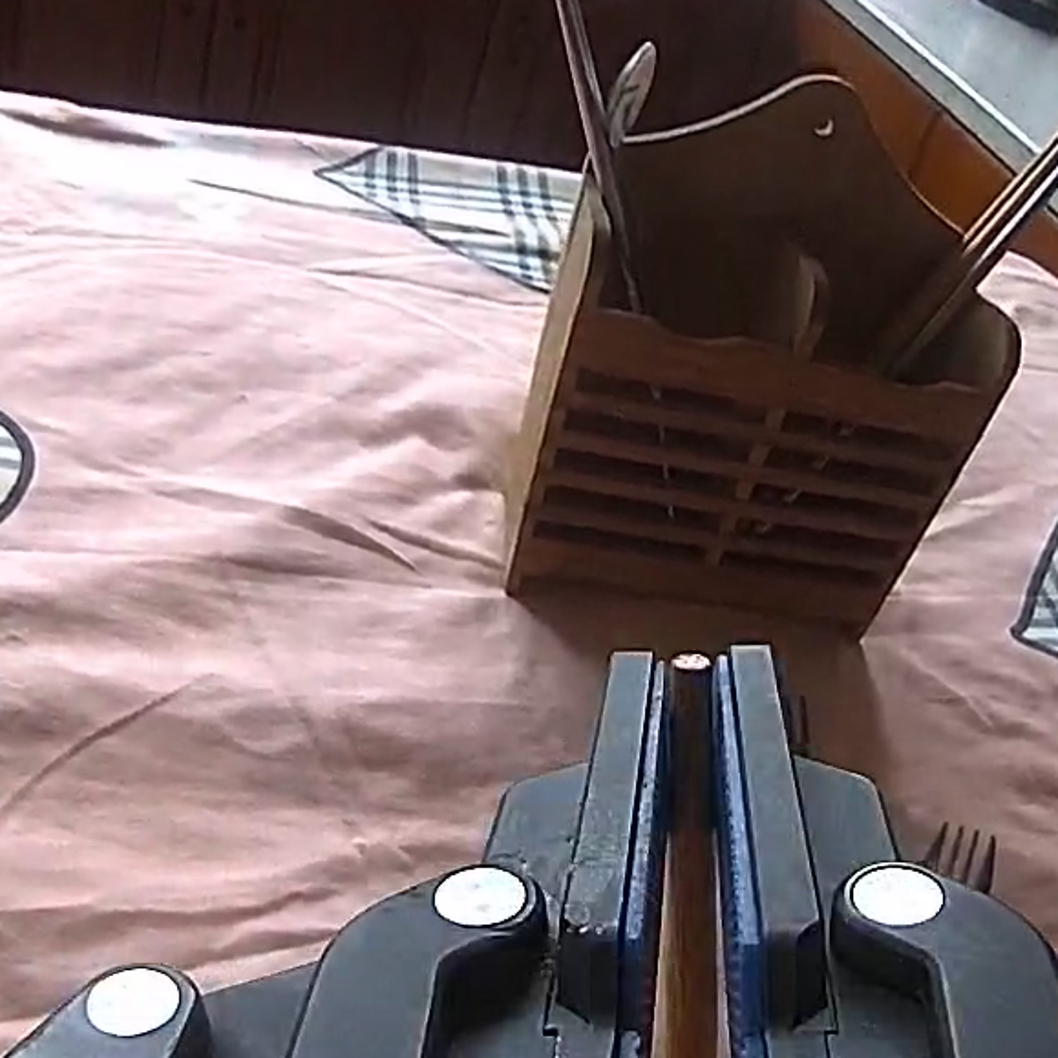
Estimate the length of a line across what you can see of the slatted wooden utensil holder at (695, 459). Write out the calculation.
True span ~ 18.7 cm
Edge pixels: (742, 607), (804, 77)
Span in the image = sqrt((804 - 742)**2 + (607 - 77)**2) = 534 px
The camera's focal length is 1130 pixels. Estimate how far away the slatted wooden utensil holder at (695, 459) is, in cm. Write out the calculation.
Distance from the camera = focal length * true span / span in the image = 1130 * 18.7 / 534 = 39.6 cm
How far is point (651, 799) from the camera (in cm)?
9.4
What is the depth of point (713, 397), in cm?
35.2
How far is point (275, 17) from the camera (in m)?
1.283
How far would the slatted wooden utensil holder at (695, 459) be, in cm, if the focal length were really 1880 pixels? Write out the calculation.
Distance from the camera = focal length * true span / span in the image = 1880 * 18.7 / 534 = 65.8 cm
